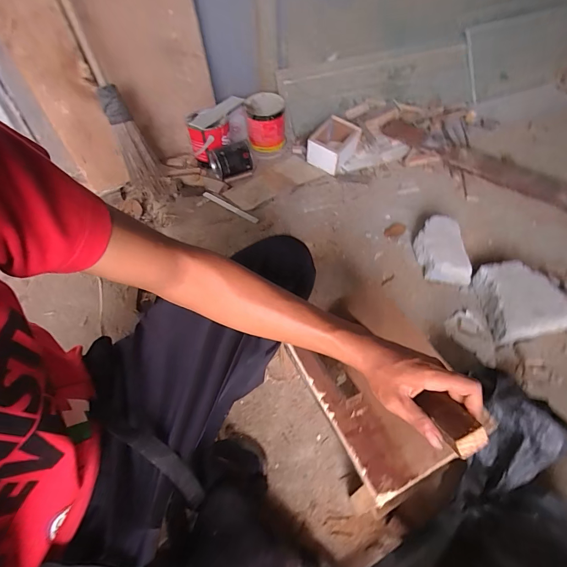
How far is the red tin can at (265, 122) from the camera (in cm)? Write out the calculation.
Endpoints: (264, 91), (265, 153)
True size: about 23.8 cm
Apparent size = sqrt((265 - 264)^2 + (153 - 91)^2) = 62 px
Focal length: about 350 px
Depth = focal length * true size / apparent size = 350 * 23.8 / 62 = 134.4 cm
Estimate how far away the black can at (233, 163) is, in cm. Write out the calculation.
Endpoints: (210, 167), (251, 155)
True size: about 15.2 cm
Apparent size = sqrt((251 - 210)^2 + (167 - 155)^2) = 43 px
Depth = focal length * true size / apparent size = 350 * 15.2 / 43 = 123.7 cm
